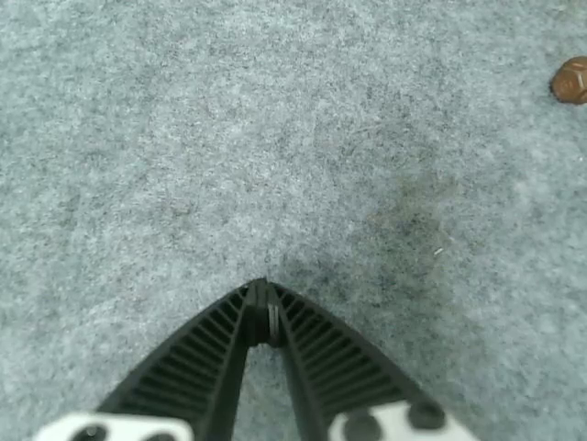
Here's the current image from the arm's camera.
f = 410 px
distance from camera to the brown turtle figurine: 18.0 cm
